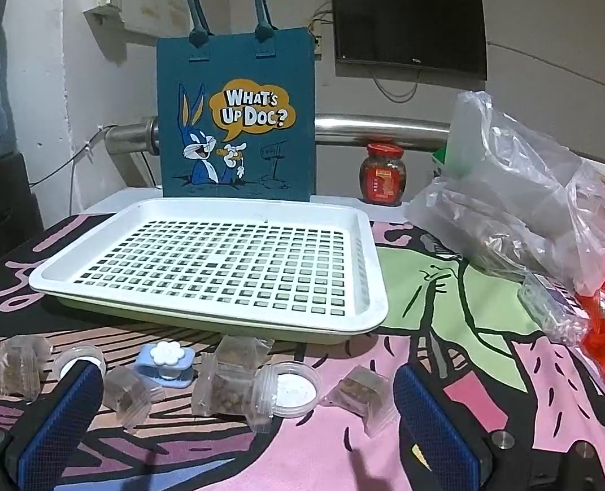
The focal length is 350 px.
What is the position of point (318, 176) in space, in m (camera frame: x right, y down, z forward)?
(0.082, -0.336, 1.674)

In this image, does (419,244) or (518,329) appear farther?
(419,244)

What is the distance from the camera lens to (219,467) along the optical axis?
15.4 cm

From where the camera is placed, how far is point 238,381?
191mm

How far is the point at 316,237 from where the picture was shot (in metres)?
0.417

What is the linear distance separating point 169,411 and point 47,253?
0.334m

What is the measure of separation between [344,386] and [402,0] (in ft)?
5.581

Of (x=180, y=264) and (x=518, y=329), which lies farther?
(x=180, y=264)

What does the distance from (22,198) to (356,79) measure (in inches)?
58.39

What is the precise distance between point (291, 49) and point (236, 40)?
92mm

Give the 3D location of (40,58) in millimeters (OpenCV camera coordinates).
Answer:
(-469, -368, 441)

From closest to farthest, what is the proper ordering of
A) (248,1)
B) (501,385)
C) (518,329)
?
(501,385) → (518,329) → (248,1)

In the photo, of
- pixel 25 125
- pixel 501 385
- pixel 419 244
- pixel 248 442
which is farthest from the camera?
pixel 25 125

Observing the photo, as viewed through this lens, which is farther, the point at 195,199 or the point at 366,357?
the point at 195,199

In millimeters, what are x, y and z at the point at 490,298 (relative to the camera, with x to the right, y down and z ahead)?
(195, 50, 317)

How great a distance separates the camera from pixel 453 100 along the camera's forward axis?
1.520 meters

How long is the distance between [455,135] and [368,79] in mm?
1291

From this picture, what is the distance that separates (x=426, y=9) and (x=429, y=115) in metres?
0.539

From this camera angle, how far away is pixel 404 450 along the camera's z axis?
0.168 m

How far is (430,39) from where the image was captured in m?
1.347

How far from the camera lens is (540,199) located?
0.335 metres

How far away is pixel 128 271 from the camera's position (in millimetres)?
321

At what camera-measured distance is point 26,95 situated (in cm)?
47.1
